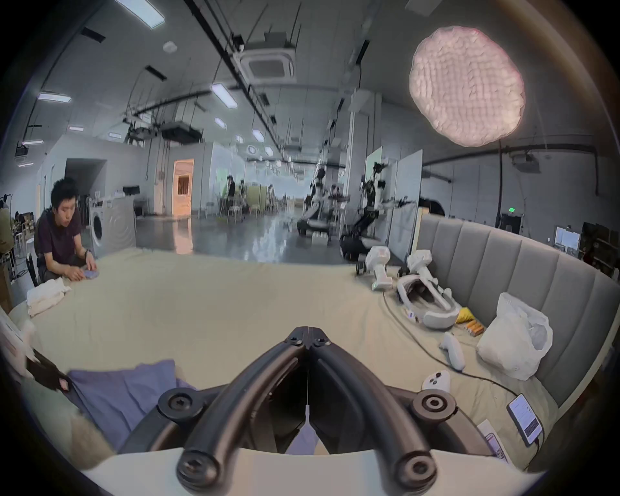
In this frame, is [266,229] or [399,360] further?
[266,229]

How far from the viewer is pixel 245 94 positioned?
333.6 cm

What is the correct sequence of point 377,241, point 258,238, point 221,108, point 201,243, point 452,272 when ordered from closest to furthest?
1. point 452,272
2. point 377,241
3. point 201,243
4. point 258,238
5. point 221,108

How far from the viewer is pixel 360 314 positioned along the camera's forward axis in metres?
0.568

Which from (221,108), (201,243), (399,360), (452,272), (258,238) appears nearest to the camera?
(399,360)

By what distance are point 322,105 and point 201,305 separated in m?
7.514

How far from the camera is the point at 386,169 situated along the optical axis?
3.413 m

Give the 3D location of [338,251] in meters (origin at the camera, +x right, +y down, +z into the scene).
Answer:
(0.484, 0.046, 3.140)

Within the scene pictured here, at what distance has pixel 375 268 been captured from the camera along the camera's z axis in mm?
806

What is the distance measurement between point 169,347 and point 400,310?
0.721 metres

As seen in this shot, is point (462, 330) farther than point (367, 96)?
No

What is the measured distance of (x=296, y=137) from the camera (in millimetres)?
6824

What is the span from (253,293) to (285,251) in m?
2.308

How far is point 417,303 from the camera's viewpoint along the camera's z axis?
62.1 cm

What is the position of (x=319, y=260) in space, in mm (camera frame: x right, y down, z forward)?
(137, 176, 2602)

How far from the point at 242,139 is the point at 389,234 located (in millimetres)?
6692

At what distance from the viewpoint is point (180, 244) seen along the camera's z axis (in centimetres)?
273.2

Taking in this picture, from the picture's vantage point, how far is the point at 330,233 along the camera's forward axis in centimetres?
397.7

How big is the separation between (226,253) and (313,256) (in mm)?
1300

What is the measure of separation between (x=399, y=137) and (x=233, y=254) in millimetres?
7231

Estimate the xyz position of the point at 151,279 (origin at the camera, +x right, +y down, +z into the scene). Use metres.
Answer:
(-0.675, 0.132, 0.579)

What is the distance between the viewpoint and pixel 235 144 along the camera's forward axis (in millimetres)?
6409

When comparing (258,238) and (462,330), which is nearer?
(462,330)
